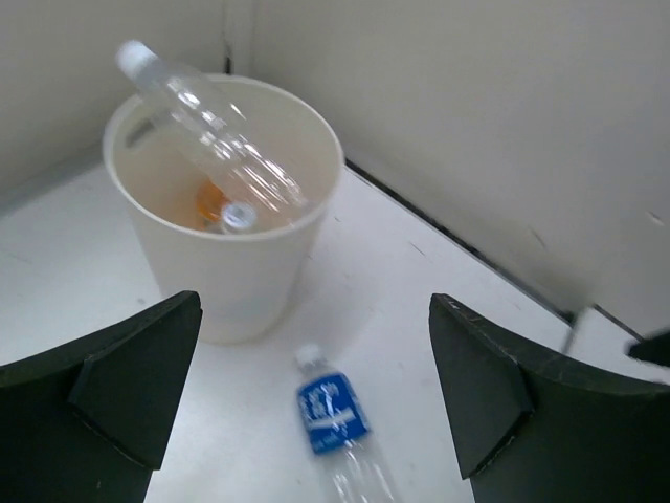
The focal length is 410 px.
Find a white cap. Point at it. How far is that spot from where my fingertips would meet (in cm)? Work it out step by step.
Where the fingertips would meet: at (312, 301), depth ≈ 14.9 cm
White cap: at (133, 57), depth ≈ 34.8 cm
Forward = object depth - fingertip depth = 34.8 - 14.9 = 19.9 cm
Right of the fingertips ≈ -16.0 cm
Down from the fingertips ≈ -18.6 cm
Straight-line distance = √(forward² + right² + down²) = √(19.9² + (-16.0)² + (-18.6)²) = 31.6 cm
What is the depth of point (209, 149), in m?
0.362
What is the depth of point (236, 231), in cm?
37.2
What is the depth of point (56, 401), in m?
0.072
